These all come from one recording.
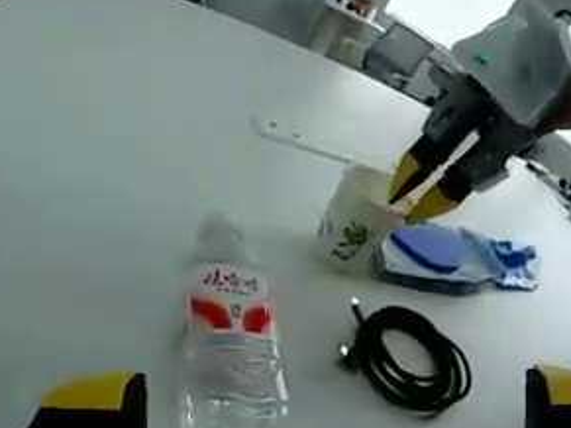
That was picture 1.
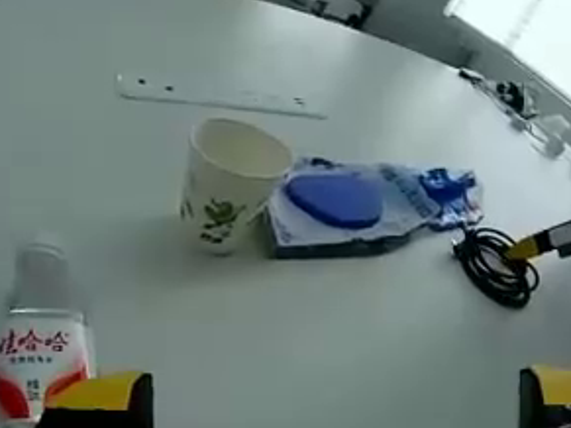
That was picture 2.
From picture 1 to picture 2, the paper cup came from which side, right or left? Right
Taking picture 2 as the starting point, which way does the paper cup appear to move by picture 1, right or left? Right
